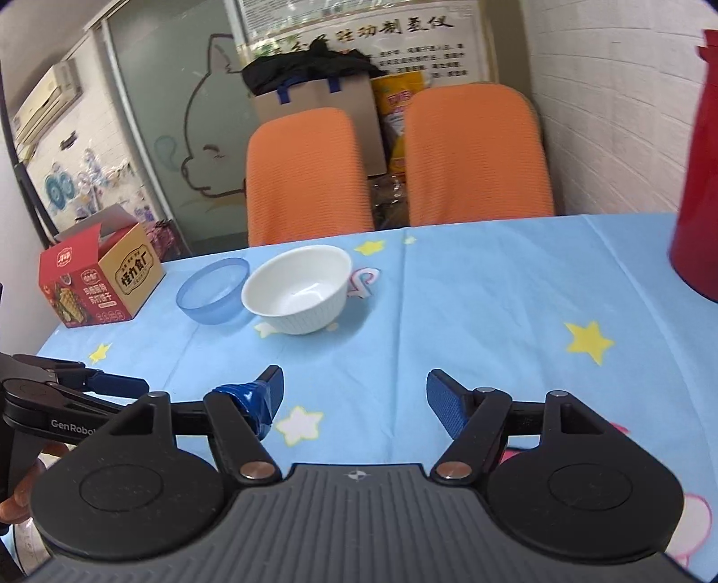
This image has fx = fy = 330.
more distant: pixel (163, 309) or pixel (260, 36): Pixel (260, 36).
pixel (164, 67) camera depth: 1150 millimetres.
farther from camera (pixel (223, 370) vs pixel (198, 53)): Pixel (198, 53).
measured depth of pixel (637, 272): 288 millimetres.
